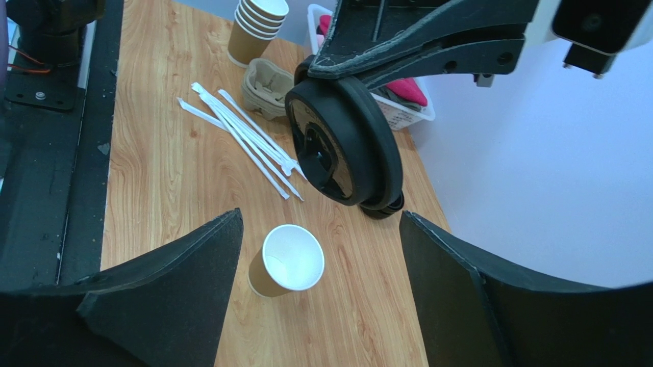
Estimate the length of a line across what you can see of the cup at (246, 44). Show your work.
True span ≈ 7.1 cm
Edges: (230, 35), (262, 53)
Span in the image = √((262 - 230)² + (53 - 35)²) = 37 px
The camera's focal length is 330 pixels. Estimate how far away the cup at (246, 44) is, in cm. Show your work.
Distance = focal length × true span / span in the image = 330 × 7.1 / 37 = 63.3 cm
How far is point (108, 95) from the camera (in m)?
0.506
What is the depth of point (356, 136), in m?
0.145
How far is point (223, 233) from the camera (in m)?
0.123
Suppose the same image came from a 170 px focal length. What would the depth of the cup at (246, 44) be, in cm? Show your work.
Distance = focal length × true span / span in the image = 170 × 7.1 / 37 = 32.6 cm
